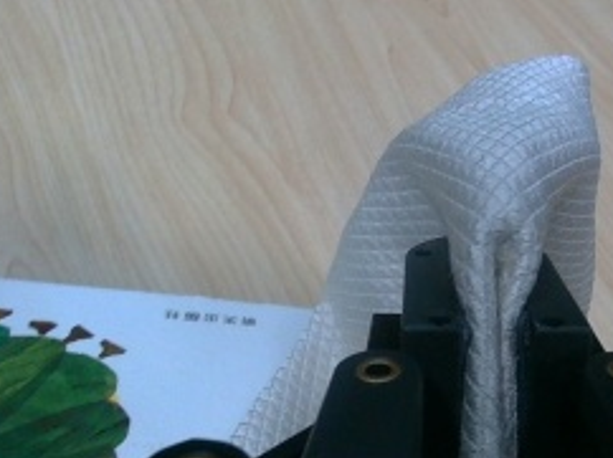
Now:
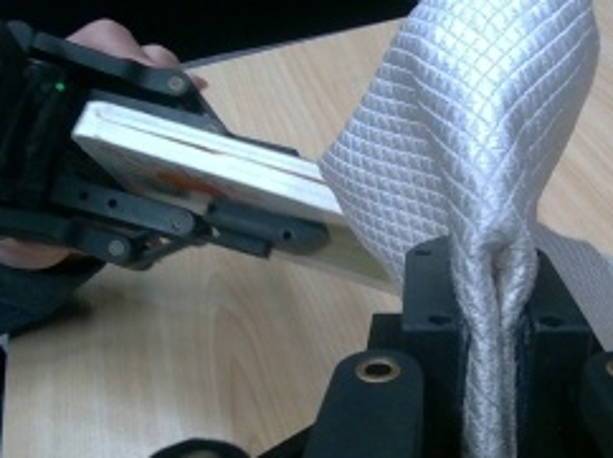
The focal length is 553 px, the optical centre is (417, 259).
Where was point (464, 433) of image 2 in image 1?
moved
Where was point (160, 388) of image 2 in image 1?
out of view
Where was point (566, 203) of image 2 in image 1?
hidden
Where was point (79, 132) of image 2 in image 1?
out of view
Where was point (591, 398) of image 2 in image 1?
on the gripper
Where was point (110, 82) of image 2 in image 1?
out of view
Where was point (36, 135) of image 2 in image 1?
out of view
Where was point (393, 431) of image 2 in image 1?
on the gripper
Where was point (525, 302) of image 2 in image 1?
on the gripper
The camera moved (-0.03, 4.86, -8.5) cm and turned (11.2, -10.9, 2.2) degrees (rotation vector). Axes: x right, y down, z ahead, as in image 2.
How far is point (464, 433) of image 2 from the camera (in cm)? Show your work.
Same point in image 1: it moved, so can't triangulate
Depth: about 8.1 cm
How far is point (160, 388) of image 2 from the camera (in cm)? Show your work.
Same point in image 1: out of view, so can't triangulate
Depth: about 30.9 cm
